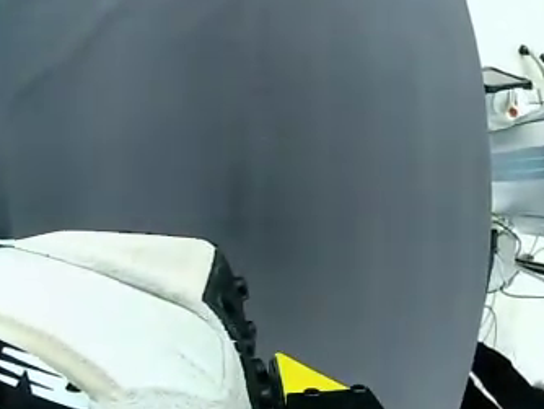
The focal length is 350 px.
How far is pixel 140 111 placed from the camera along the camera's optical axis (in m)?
0.36

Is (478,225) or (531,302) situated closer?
(478,225)

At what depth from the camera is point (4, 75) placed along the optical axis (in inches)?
12.50

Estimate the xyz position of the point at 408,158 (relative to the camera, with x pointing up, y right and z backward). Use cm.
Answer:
(6.0, 17.7, -42.1)

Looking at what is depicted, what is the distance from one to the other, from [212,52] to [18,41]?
26.3 centimetres

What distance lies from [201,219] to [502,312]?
1.67m

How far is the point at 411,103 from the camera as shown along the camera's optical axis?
0.42 metres

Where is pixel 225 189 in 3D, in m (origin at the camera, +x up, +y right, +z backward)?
(0.016, -0.051, -0.376)

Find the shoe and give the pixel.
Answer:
(23,316)

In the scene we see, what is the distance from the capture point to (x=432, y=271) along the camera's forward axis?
1.418ft

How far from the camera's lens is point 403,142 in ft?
1.38

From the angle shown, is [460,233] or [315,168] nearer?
[315,168]

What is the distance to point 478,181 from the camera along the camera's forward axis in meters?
0.45

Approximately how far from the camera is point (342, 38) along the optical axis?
0.40 meters

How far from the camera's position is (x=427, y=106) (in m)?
0.43

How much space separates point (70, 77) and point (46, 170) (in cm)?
11.4

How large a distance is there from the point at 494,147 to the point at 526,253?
711 mm
